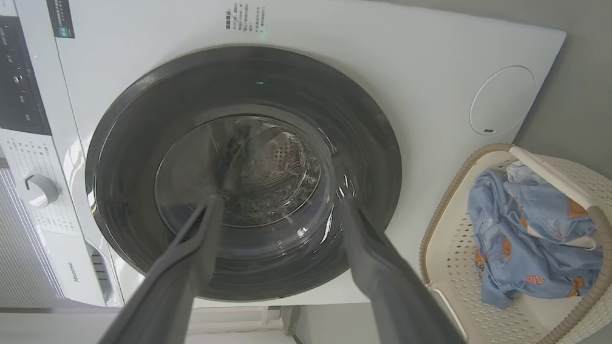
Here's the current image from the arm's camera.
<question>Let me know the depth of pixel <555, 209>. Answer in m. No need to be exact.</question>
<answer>Approximately 0.34m.</answer>
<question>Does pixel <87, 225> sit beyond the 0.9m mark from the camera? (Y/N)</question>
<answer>N.</answer>
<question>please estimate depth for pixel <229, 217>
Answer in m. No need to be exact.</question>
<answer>I'd estimate 0.53m.</answer>
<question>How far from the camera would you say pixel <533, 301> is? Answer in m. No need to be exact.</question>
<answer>Pixel <533, 301> sits about 0.48m away.</answer>
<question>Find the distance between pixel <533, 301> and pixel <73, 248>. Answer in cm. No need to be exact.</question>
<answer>Approximately 73cm.</answer>
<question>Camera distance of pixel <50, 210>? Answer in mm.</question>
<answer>Depth: 422mm.</answer>
